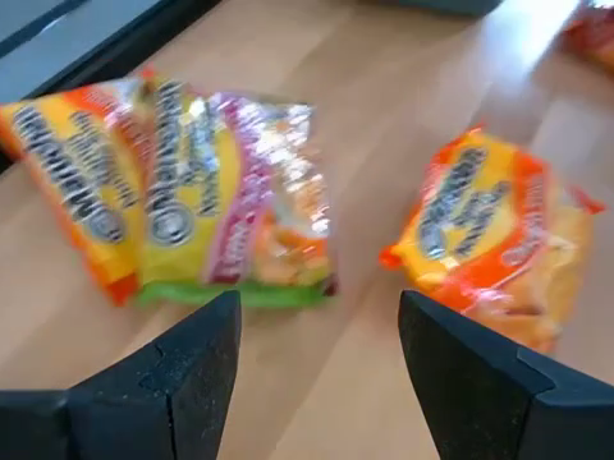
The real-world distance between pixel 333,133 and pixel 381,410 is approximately 190 mm.
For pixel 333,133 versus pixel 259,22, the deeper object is pixel 259,22.
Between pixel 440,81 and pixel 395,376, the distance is 244 mm.
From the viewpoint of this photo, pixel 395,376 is 230 mm away.
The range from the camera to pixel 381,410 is 221 mm.
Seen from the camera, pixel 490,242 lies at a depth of 242 mm.
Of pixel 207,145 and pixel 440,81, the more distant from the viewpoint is pixel 440,81.
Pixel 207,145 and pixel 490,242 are 167 mm apart.
